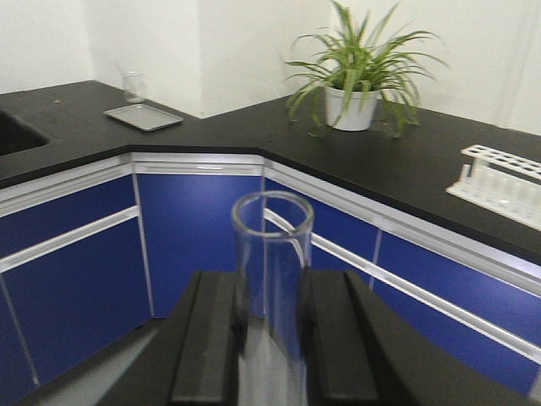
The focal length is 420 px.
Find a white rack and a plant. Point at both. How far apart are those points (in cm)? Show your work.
White rack: pixel (511, 196), depth ~ 89.6 cm
Plant: pixel (356, 63), depth ~ 124.9 cm
Difference in the image plane ~ 46.9 cm
Depth difference = 124.9 - 89.6 = 35.3 cm
Straight-line distance = sqrt(difference in the image plane**2 + depth difference**2) = sqrt(46.9**2 + 35.3**2) = 58.7 cm
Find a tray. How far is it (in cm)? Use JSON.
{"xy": [145, 117], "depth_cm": 132.7}
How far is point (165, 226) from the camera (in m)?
1.308
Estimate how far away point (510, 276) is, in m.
0.835
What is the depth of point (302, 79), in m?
1.693
